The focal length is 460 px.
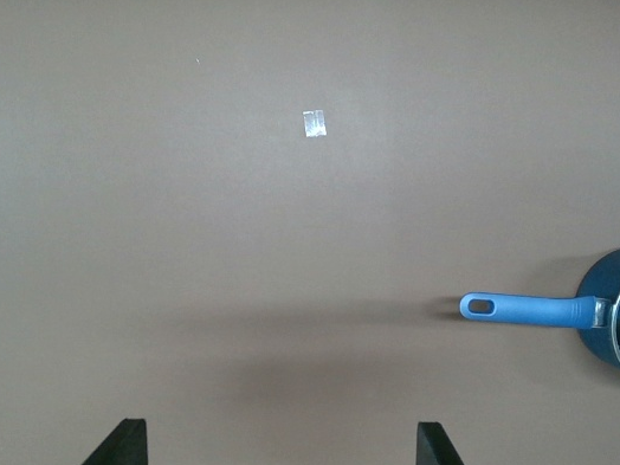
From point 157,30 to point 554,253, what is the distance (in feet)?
1.844

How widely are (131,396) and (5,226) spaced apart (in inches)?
10.63

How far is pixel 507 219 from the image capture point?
575mm

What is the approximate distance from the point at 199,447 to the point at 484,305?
1.342 feet

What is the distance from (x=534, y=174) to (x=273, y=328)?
0.380 m

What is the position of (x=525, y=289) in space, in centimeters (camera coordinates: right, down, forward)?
(27.7, 7.3, 58.0)

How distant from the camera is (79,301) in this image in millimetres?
584

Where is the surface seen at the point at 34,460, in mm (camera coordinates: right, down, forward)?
(-370, 307, 597)

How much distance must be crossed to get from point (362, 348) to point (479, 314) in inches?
6.55

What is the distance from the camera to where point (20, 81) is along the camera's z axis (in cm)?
56.6

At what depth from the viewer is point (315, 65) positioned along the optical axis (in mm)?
564

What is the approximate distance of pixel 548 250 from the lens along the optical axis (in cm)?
57.7

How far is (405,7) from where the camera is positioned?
0.559 m

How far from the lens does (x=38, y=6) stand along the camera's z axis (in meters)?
0.561

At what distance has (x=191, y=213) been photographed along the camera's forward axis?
576 mm

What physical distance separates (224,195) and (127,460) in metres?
0.459

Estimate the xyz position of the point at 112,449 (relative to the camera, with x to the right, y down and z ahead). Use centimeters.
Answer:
(-5.5, 6.1, 12.5)

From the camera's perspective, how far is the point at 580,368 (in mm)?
586
